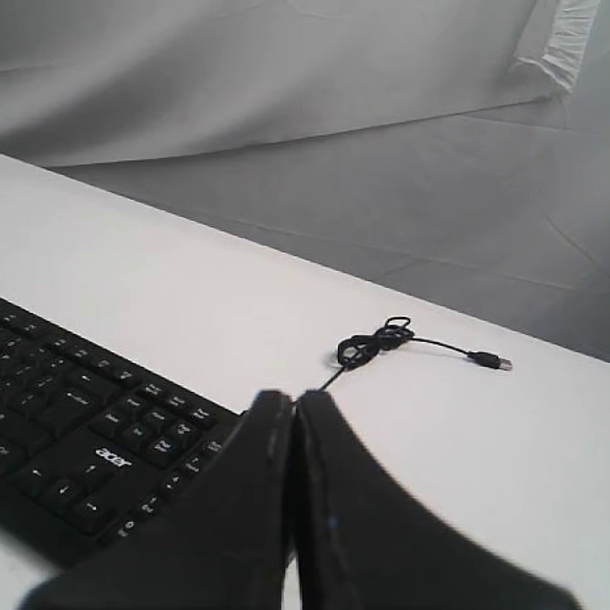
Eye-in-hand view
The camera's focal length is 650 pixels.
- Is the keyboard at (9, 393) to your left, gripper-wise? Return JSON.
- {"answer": true}
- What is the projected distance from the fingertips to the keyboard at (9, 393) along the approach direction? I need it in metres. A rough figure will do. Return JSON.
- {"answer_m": 0.23}
